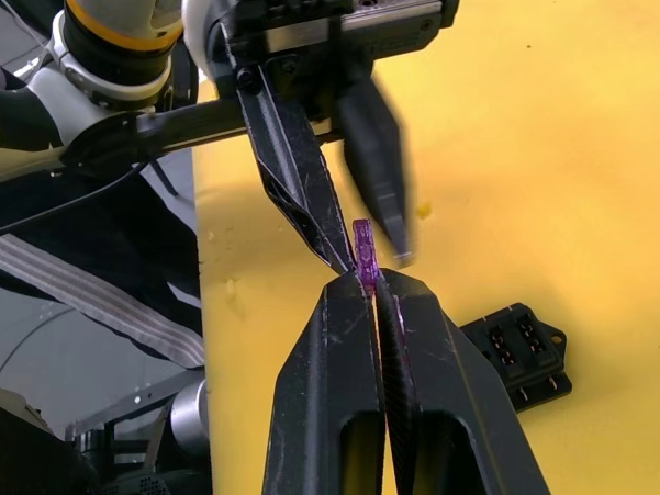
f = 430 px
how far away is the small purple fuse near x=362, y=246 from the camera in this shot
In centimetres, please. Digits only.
10.4
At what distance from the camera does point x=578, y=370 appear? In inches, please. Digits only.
8.7
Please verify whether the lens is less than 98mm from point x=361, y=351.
Yes.
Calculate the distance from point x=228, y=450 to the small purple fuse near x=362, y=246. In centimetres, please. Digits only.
22.5
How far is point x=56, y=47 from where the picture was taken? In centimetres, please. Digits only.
24.0
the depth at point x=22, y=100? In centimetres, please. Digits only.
25.0
